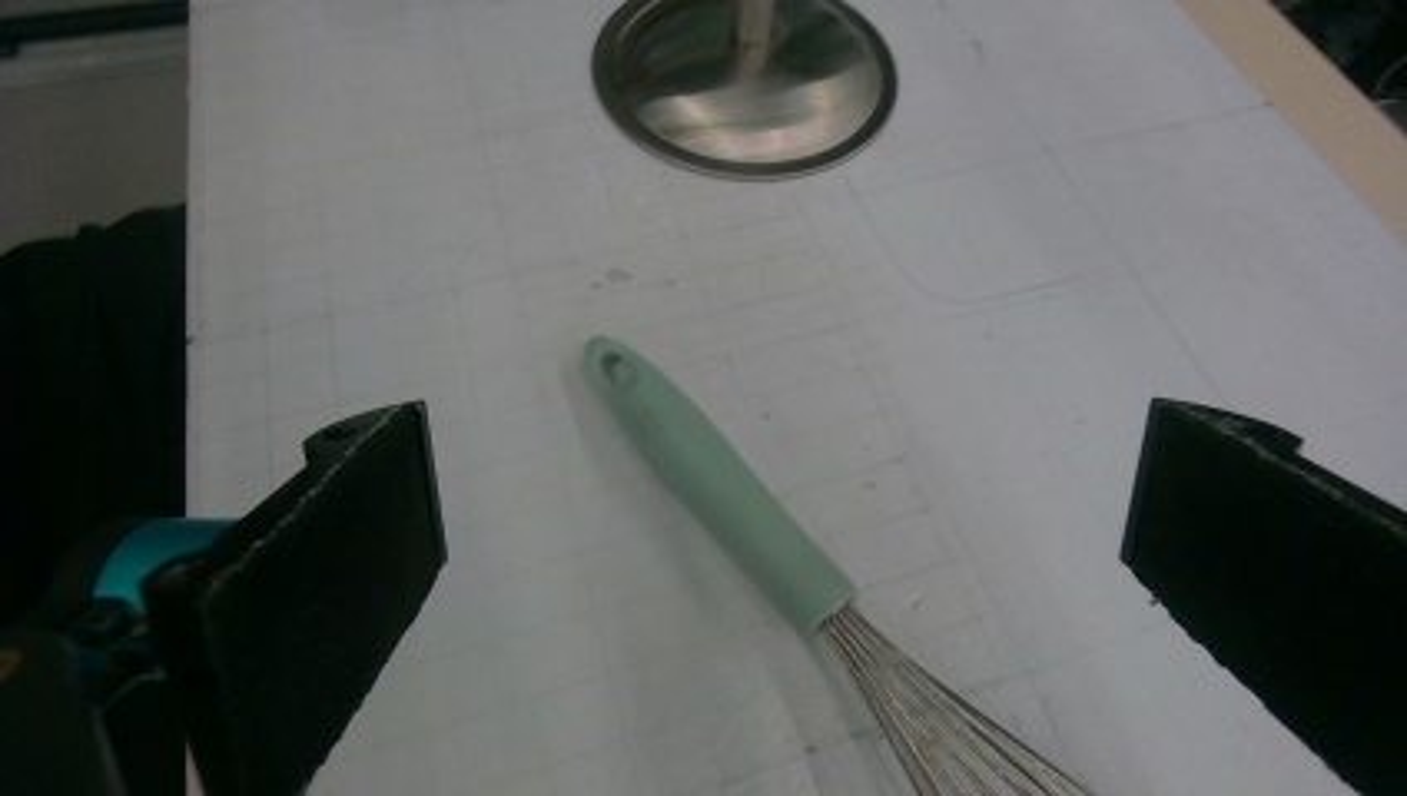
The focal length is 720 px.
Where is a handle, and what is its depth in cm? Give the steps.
Location: (705, 472)
Opposite edges: (589, 342), (829, 612)
Apparent size = √((829 − 589)² + (612 − 342)²) = 361 px
Physical size ≈ 12.3 cm
Distance = focal length × physical size / apparent size = 720 × 12.3 / 361 = 24.5 cm
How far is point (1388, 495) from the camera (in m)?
0.261
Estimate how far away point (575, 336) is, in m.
0.276
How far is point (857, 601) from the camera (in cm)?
23.4
